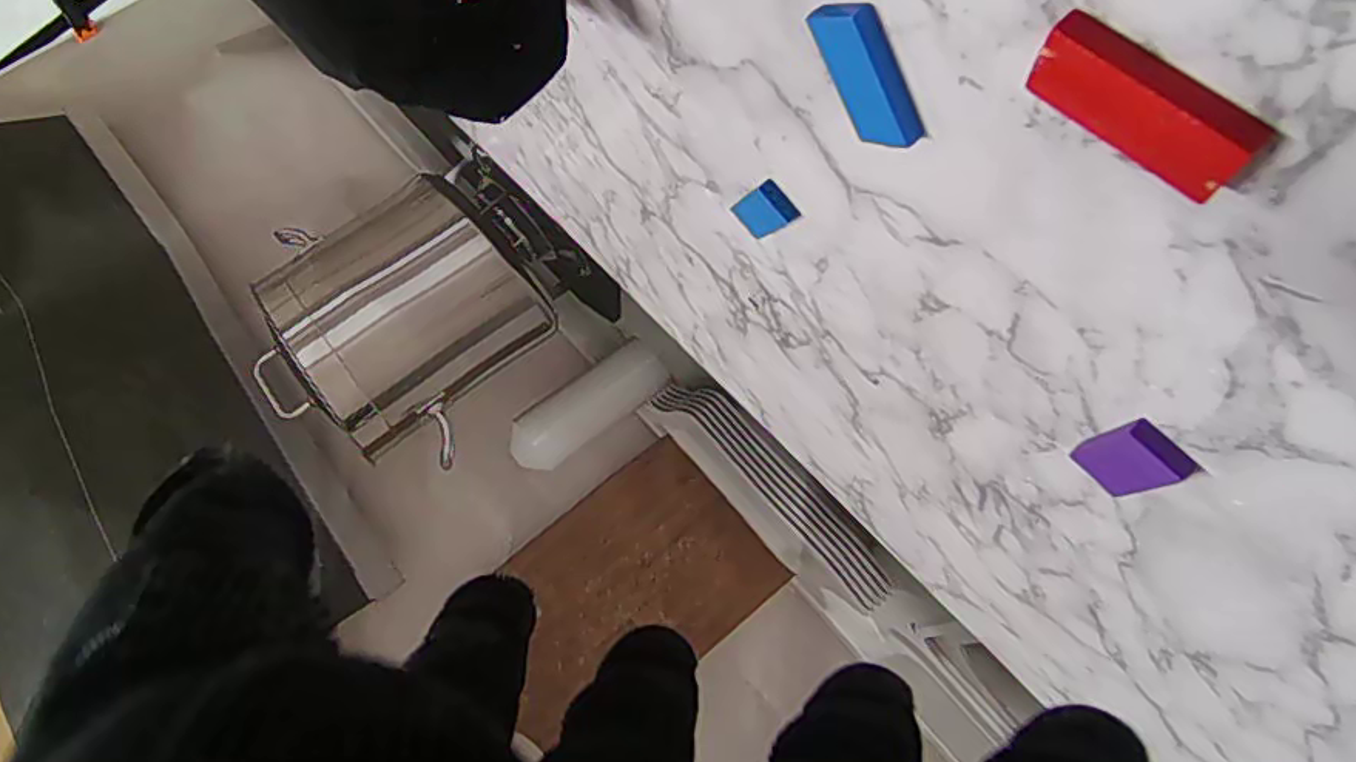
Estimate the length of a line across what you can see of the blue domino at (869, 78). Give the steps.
Physical span ≈ 4.5 cm
Edges: (836, 5), (900, 145)
Span in the image = sqrt((900 - 836)^2 + (145 - 5)^2) = 154 px
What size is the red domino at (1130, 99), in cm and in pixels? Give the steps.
Physical span ≈ 4.3 cm
Edges: (1044, 46), (1242, 169)
Span in the image = sqrt((1242 - 1044)^2 + (169 - 46)^2) = 233 px
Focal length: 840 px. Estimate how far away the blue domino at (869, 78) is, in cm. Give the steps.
Depth = focal length * physical span / span in the image = 840 * 4.5 / 154 = 24.5 cm
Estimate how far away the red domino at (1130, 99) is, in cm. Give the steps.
Depth = focal length * physical span / span in the image = 840 * 4.3 / 233 = 15.5 cm
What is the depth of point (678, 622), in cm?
68.7
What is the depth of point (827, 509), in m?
0.702
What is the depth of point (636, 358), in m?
0.801
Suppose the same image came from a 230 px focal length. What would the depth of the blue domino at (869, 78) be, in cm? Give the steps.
Depth = focal length * physical span / span in the image = 230 * 4.5 / 154 = 6.7 cm
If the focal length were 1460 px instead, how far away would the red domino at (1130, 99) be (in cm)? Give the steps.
Depth = focal length * physical span / span in the image = 1460 * 4.3 / 233 = 26.9 cm
